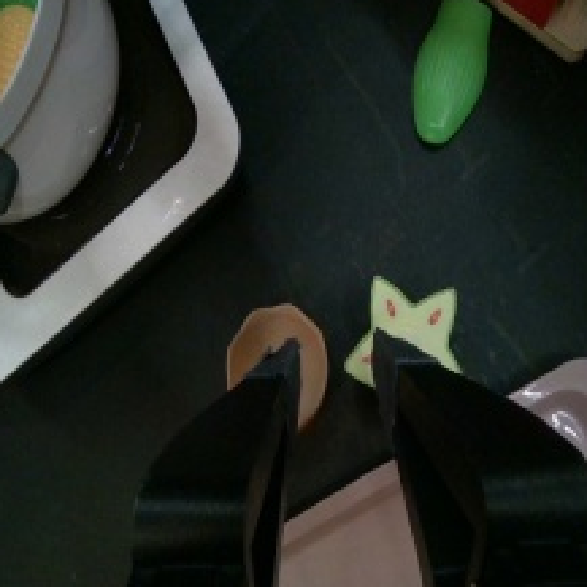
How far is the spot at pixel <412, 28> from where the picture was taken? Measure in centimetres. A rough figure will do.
23 cm.
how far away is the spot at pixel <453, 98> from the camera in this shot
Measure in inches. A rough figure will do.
8 in.
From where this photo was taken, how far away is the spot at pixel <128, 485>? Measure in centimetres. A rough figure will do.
23 cm.
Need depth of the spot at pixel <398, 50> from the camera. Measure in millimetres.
233 mm.
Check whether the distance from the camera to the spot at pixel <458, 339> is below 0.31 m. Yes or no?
Yes.
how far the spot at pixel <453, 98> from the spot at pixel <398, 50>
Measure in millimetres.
43 mm.
